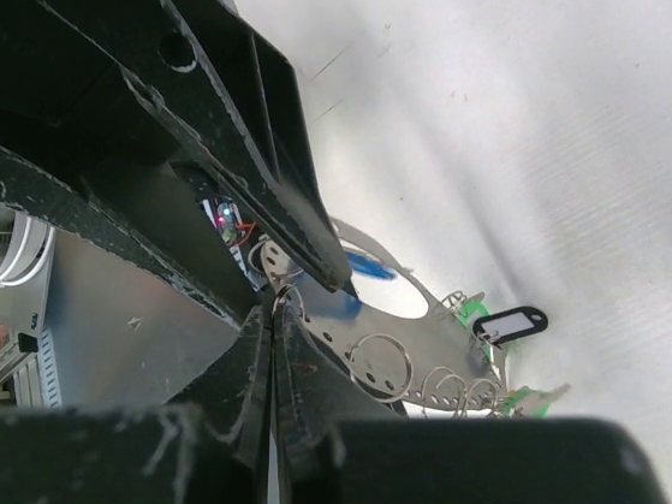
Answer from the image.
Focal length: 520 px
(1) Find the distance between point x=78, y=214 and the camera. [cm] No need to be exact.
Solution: 15 cm or so.
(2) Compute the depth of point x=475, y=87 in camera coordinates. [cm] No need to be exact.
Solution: 40 cm.
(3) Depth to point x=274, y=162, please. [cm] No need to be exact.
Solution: 15 cm.
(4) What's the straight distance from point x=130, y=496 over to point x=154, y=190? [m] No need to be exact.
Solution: Looks like 0.14 m.
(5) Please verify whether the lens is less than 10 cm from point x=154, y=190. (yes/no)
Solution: no
